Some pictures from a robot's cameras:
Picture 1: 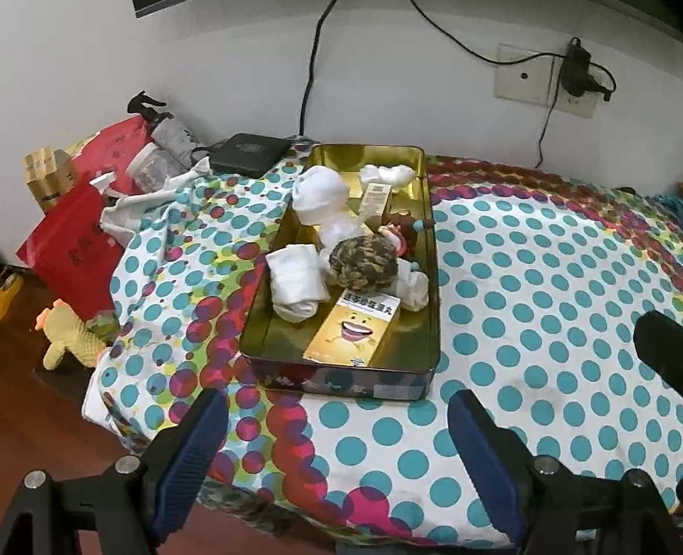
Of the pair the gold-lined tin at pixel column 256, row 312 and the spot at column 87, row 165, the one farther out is the spot at column 87, row 165.
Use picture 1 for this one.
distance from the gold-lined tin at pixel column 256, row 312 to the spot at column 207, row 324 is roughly 8.4 centimetres
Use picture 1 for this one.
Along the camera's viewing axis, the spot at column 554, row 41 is 35.5 centimetres out.
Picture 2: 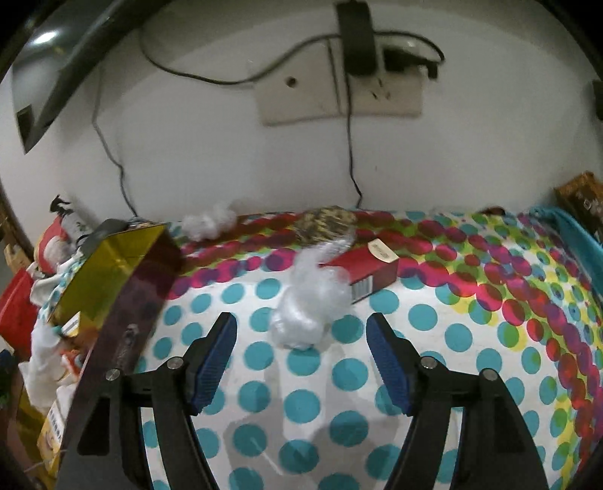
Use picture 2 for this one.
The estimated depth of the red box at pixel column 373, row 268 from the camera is 16.9 centimetres.
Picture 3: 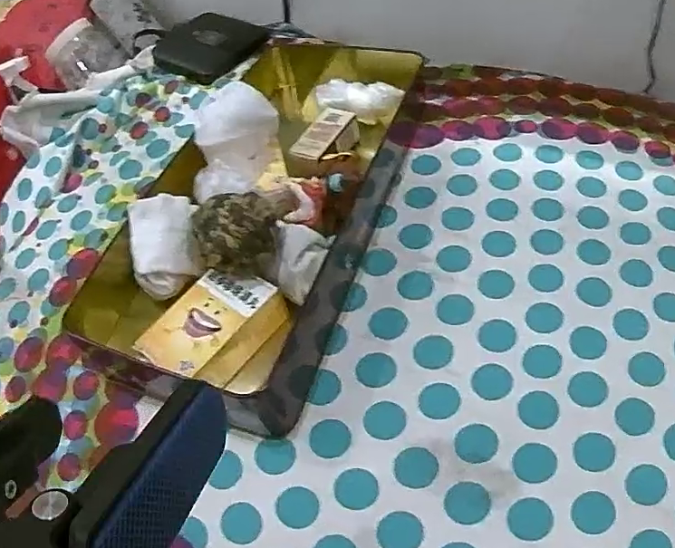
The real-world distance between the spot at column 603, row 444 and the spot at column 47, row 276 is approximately 43.8 centimetres.
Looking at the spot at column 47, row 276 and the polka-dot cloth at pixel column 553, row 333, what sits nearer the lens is the polka-dot cloth at pixel column 553, row 333.
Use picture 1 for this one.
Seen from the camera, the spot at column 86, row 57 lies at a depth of 48.3 centimetres.
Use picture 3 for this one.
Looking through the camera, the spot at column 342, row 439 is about 31.5 centimetres away.
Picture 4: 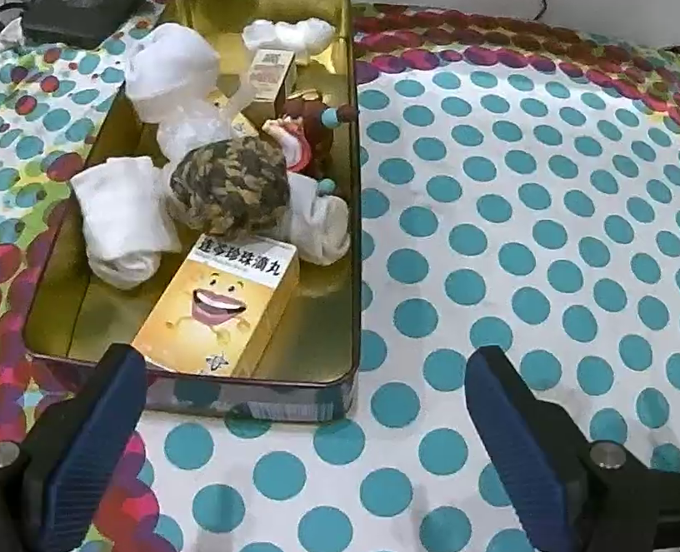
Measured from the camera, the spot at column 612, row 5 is 44.1 centimetres away.
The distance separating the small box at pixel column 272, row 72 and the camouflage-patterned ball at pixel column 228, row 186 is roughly 15.9 centimetres.
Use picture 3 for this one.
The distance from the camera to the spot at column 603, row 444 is 28.1 centimetres.
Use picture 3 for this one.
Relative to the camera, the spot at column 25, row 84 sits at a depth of 58.2 centimetres.
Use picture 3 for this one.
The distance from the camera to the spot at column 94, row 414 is 34.9 centimetres.
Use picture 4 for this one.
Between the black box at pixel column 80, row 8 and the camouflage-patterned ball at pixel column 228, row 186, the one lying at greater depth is the black box.
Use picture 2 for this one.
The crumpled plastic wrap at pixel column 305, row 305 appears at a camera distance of 14.0 centimetres.
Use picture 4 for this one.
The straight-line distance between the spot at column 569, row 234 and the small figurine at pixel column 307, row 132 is 18.5 centimetres.
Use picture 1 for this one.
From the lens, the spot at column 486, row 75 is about 43.4 centimetres away.
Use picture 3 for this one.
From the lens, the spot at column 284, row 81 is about 53.3 centimetres away.
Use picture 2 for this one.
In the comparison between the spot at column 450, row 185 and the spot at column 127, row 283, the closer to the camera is the spot at column 127, row 283.
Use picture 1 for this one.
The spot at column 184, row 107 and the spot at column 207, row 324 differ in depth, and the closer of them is the spot at column 207, row 324.
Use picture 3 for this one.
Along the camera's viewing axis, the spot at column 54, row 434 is 15.3 centimetres out.
